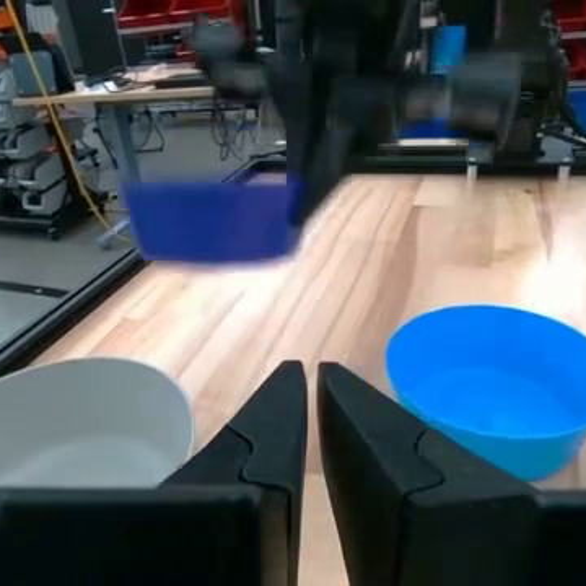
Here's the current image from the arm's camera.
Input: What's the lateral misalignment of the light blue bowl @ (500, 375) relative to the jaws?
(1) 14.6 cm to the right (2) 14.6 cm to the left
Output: 1
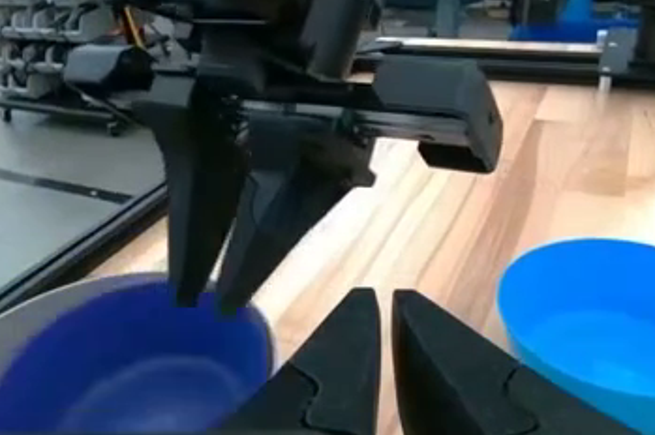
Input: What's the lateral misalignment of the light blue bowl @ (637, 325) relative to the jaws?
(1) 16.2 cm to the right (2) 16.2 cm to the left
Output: 1
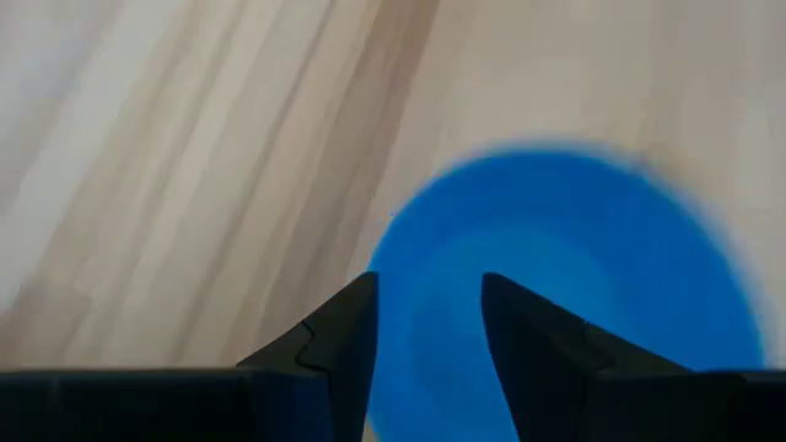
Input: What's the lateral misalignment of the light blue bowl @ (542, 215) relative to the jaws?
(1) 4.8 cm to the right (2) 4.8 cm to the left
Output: 1
